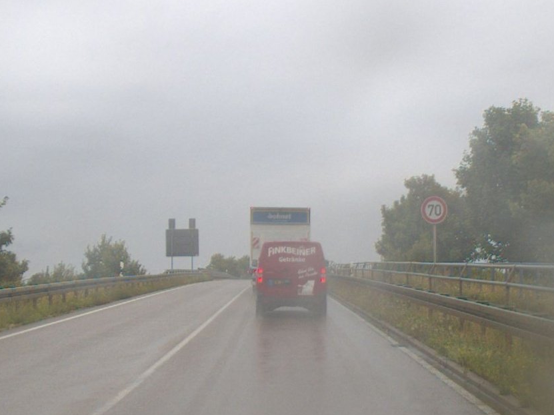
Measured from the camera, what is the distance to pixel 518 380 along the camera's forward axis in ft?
39.1

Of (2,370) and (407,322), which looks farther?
(407,322)

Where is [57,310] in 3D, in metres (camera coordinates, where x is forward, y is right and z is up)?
(29.42, -5.93, -2.67)

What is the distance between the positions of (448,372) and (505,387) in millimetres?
2717

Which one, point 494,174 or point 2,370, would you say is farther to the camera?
point 494,174

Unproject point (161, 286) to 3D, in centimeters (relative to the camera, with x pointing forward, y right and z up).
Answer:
(5145, -550, -362)

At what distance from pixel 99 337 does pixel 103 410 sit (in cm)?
960

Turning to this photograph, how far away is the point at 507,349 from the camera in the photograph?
47.1 ft

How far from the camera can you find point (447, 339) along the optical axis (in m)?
16.6

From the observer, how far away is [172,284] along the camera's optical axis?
61.7 meters

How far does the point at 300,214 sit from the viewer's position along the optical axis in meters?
45.1

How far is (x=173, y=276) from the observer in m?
61.9

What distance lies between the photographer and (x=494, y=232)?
136 feet

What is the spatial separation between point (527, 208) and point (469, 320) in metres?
15.6

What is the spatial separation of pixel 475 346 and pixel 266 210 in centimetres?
3069

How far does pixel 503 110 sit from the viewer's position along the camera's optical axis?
42.7 meters

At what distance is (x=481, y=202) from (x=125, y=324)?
20.4m

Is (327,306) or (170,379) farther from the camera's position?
(327,306)

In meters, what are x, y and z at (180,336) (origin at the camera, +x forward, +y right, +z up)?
(20.53, -1.83, -2.35)

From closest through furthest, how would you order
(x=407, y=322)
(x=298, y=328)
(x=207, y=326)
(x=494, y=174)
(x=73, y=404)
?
(x=73, y=404) < (x=407, y=322) < (x=207, y=326) < (x=298, y=328) < (x=494, y=174)

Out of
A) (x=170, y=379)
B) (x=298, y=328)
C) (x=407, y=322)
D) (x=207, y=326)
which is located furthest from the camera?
(x=298, y=328)

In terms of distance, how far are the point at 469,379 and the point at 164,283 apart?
138ft

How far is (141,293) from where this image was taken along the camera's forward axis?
4451cm
